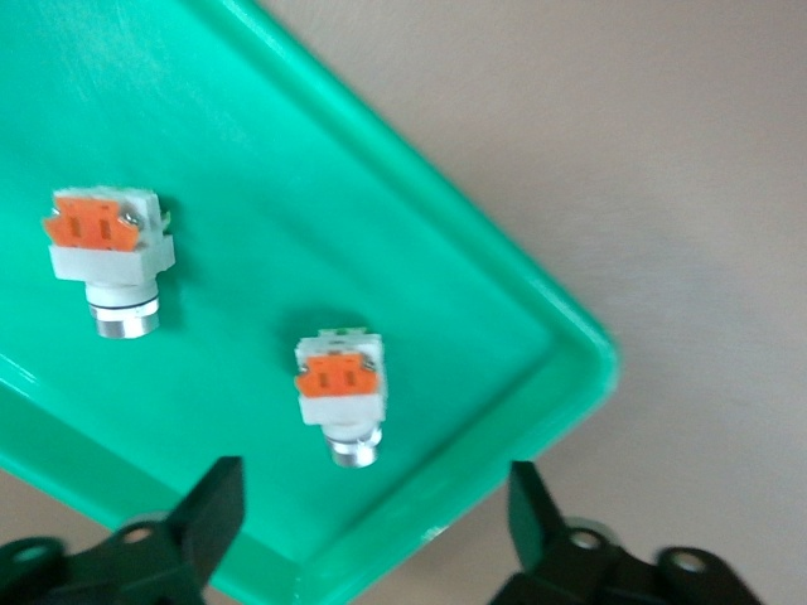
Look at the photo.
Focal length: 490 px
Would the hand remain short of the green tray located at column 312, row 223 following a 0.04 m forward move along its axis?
yep

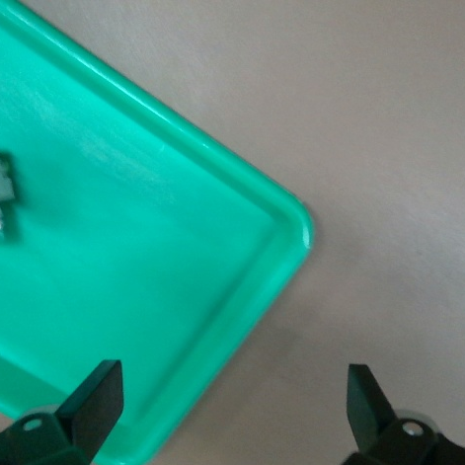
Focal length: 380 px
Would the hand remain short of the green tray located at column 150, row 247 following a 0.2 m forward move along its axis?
nope

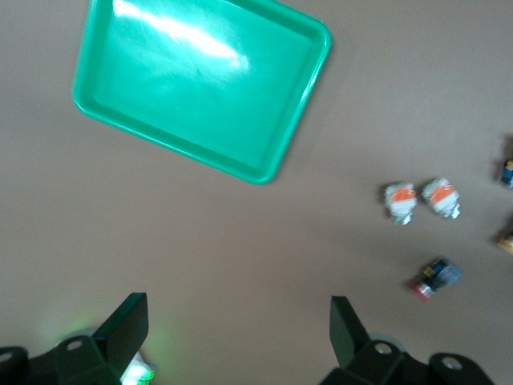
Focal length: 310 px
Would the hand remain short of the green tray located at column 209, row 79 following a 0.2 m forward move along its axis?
yep

